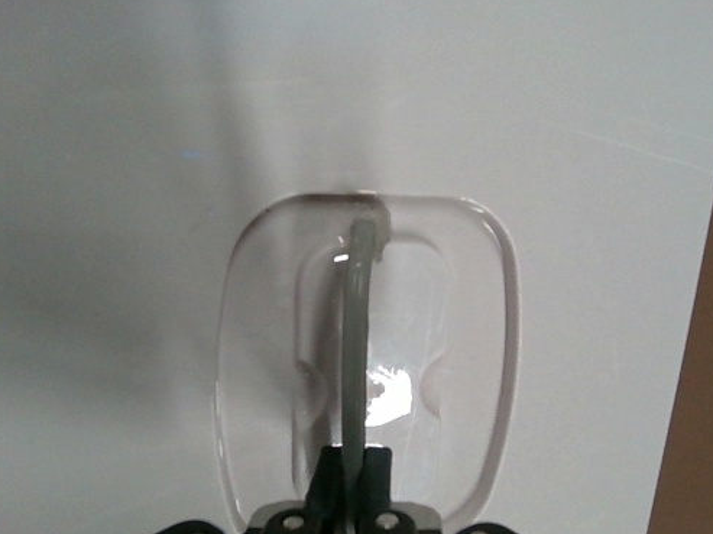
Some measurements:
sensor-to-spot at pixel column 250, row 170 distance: 15.7 centimetres.
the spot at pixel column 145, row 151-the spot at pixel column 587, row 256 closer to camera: The spot at pixel column 145, row 151.
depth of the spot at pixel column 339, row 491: 14.0 centimetres.
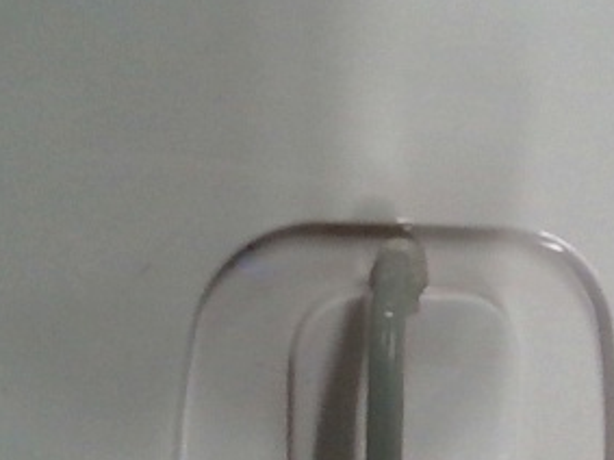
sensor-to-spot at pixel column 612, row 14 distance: 17.9 centimetres.
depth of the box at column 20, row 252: 17.3 centimetres.
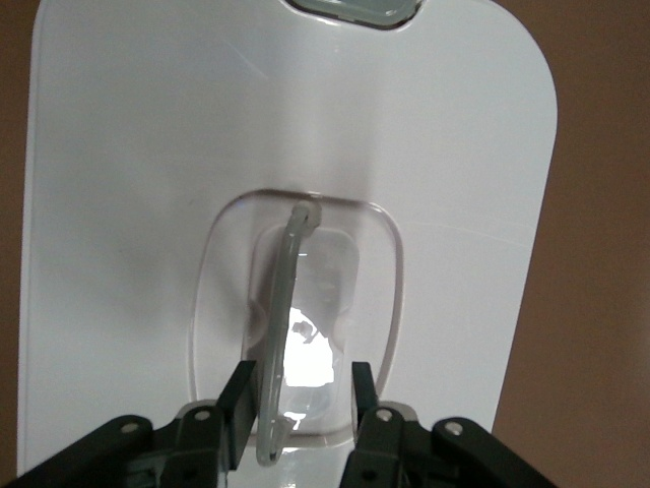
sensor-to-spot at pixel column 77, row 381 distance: 17.1 centimetres.
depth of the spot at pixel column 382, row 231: 18.6 centimetres.
